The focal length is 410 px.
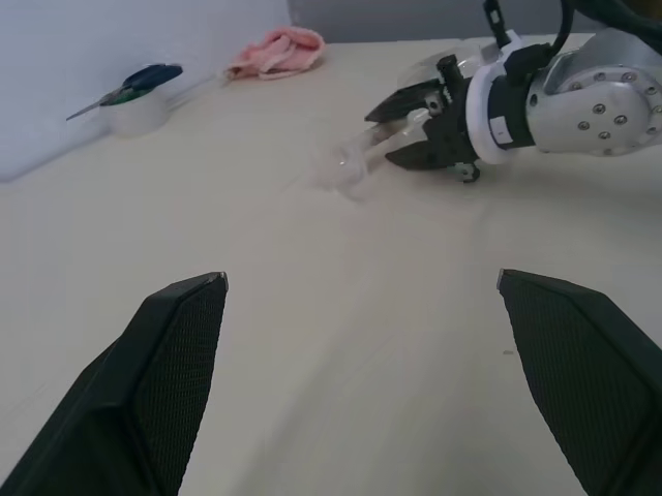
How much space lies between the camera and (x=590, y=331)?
0.227ft

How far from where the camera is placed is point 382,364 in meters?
0.214

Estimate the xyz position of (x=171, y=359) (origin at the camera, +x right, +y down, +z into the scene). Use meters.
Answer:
(-0.027, 0.018, 0.069)

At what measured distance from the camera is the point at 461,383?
19.4 centimetres

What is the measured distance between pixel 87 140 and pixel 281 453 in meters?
0.592

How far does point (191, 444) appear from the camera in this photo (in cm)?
7.5

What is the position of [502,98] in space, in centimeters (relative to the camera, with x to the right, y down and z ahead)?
(10.9, -9.8, 25.4)

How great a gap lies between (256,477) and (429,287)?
0.140 meters

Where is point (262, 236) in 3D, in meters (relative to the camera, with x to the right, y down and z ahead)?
(-0.054, -0.013, 0.323)

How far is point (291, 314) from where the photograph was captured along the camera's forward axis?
25.3 centimetres

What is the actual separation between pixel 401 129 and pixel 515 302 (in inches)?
10.14

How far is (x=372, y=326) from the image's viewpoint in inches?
9.22

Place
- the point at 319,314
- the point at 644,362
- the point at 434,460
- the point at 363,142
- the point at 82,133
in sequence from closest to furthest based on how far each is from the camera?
1. the point at 644,362
2. the point at 434,460
3. the point at 319,314
4. the point at 363,142
5. the point at 82,133

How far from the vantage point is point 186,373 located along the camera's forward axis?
75 mm

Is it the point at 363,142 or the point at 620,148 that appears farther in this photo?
the point at 363,142

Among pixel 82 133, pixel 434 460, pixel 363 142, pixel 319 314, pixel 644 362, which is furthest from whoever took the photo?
pixel 82 133

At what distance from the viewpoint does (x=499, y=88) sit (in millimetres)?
255

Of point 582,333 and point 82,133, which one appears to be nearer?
point 582,333

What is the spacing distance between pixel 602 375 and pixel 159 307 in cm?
7.7

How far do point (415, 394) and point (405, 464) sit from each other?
0.111ft

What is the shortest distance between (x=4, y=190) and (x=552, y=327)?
64.0cm

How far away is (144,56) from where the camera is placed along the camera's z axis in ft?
2.071

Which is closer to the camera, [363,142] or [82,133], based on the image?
[363,142]
